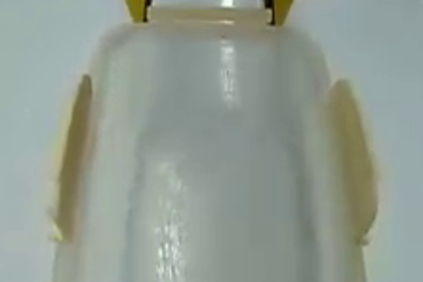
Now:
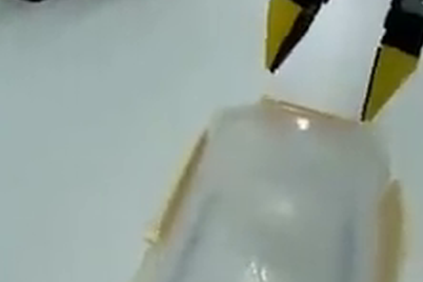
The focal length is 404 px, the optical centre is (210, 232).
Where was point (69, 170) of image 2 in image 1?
[42, 20]
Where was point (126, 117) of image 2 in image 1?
out of view
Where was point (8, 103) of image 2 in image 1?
out of view
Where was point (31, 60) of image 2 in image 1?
out of view
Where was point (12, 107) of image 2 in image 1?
out of view
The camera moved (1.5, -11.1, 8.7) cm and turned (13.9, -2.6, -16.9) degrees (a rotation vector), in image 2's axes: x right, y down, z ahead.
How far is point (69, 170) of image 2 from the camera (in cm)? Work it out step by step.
Match in image 1: (42, 20)
Lens distortion: too large to triangulate
Depth ≈ 29.3 cm
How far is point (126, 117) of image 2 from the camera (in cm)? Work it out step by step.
Match in image 1: out of view, so can't triangulate
Depth ≈ 33.1 cm
